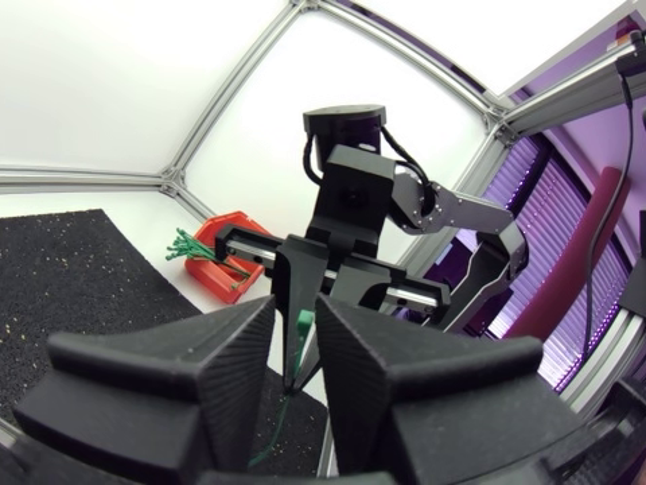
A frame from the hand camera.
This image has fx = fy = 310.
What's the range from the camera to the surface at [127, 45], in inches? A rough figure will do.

16

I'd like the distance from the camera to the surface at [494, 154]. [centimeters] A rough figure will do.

73

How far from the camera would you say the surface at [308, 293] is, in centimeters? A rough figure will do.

16

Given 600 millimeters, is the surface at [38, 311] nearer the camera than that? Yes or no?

Yes.

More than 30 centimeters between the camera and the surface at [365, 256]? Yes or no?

No.

